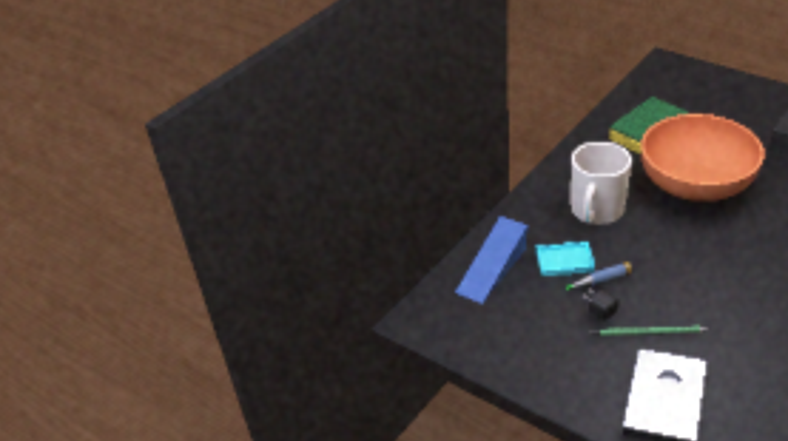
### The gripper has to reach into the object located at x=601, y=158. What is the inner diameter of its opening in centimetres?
7 cm

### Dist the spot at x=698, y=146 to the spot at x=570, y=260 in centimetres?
30 cm

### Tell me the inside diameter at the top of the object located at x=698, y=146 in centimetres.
16 cm

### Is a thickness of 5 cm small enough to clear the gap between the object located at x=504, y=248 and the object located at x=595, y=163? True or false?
true

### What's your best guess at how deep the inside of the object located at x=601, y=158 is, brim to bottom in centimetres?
8 cm

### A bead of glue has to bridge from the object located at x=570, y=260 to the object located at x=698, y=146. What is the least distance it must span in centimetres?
14 cm

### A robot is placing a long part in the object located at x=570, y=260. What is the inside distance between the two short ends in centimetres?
7 cm

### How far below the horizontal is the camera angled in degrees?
40 degrees

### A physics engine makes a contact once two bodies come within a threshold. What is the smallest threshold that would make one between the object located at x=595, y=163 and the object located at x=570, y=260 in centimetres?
3 cm

